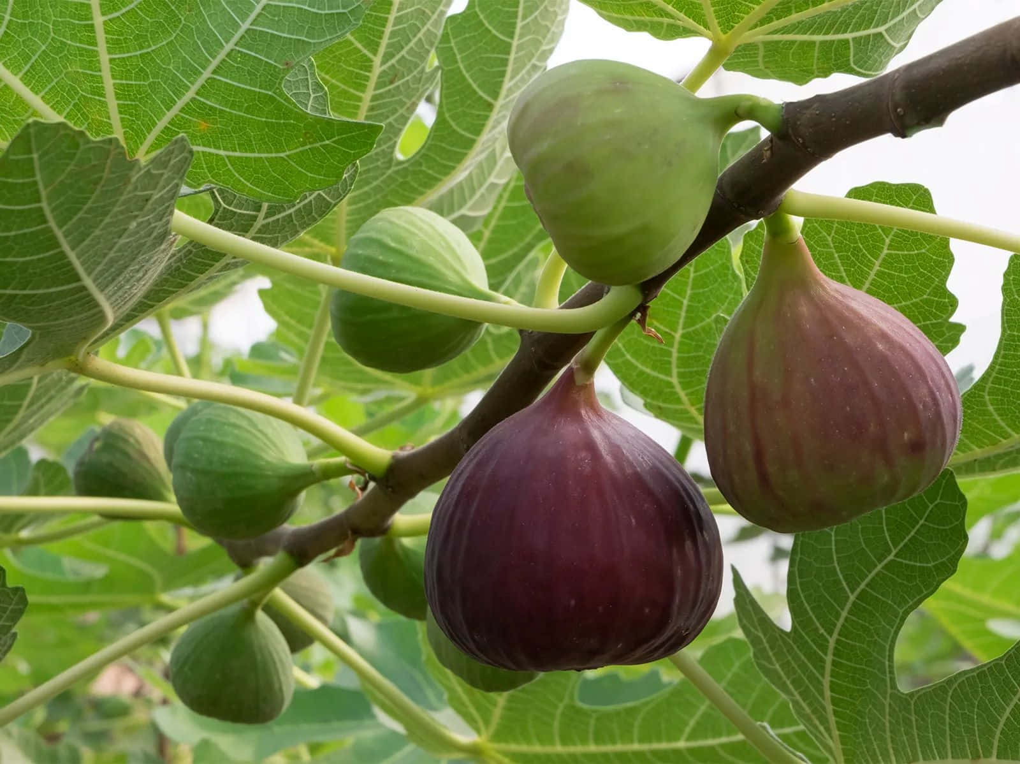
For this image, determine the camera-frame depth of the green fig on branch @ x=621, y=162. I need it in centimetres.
28 centimetres
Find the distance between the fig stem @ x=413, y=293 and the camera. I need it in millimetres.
316 millimetres
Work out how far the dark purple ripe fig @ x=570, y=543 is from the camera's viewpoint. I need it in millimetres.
309 millimetres
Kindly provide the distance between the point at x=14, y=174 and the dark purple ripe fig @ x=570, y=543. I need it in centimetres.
11 centimetres
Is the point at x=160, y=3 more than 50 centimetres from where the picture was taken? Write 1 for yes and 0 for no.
0
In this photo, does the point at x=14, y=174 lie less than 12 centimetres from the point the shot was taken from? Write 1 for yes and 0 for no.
0
